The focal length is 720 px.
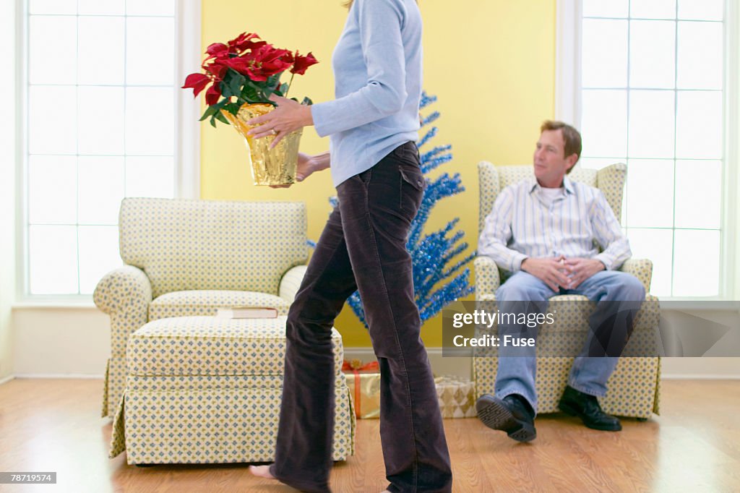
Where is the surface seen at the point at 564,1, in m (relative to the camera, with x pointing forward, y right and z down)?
(3.69, 1.00, -1.26)

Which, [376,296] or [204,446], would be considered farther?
[204,446]

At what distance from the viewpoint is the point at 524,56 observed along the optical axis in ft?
12.2

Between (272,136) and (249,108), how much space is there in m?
0.08

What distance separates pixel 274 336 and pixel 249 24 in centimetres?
211

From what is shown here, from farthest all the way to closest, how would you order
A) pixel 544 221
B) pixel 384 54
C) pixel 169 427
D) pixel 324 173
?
1. pixel 324 173
2. pixel 544 221
3. pixel 169 427
4. pixel 384 54

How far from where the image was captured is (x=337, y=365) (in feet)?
6.91

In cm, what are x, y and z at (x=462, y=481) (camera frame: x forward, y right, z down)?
(200, 26, 66)

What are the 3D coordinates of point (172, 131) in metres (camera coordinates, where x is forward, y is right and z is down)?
(3.78, -1.04, -0.61)

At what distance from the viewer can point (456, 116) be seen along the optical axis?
371 centimetres

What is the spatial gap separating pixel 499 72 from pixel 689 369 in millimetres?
1854

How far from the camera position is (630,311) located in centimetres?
269

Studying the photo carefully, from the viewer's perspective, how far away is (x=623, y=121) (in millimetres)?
3906

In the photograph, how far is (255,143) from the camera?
1.66 meters

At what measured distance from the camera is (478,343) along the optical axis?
9.27ft

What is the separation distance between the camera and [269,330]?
7.04 feet

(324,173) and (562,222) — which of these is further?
(324,173)

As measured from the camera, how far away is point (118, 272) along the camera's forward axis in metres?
2.62

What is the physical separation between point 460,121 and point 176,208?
1501mm

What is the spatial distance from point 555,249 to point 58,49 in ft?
8.94

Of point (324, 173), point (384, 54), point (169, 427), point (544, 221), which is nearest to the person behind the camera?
point (384, 54)

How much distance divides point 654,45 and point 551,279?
187 centimetres

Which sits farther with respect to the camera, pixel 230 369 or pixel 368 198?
pixel 230 369
